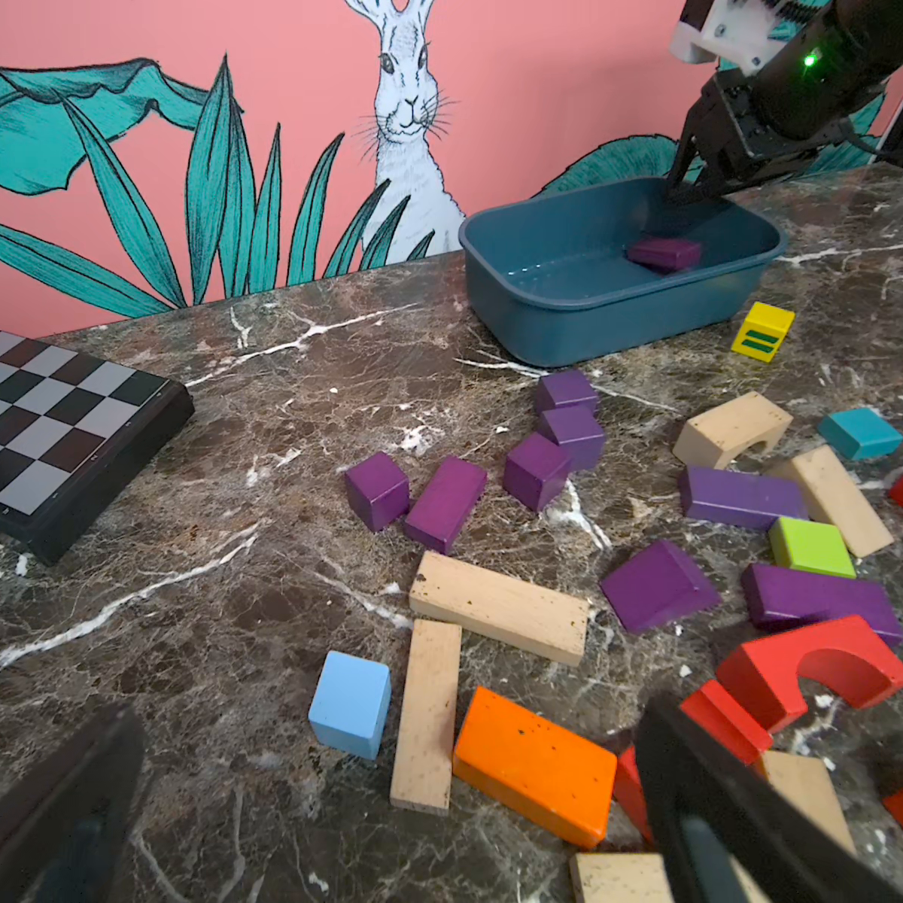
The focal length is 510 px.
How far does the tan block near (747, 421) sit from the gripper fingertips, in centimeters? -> 32.4 cm.
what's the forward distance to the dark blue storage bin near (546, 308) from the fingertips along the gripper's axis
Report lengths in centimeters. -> 29.8 cm.
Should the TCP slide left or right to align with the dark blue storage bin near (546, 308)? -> Right.
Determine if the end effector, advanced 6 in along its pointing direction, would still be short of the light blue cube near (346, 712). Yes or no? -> No.
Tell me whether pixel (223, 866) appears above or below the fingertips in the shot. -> Below.
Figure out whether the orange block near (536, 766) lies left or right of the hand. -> Right.
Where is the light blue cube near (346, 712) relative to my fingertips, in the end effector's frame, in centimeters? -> 1.7 cm to the left / 10.7 cm down / 8.1 cm forward.
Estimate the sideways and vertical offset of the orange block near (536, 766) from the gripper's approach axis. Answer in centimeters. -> 6.0 cm to the right / 11.0 cm down.
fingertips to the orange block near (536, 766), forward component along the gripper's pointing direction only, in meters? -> 0.061 m.
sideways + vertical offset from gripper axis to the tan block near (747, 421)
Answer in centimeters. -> 22.8 cm to the right / 4.7 cm down.
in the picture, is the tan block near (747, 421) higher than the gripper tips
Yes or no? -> Yes.
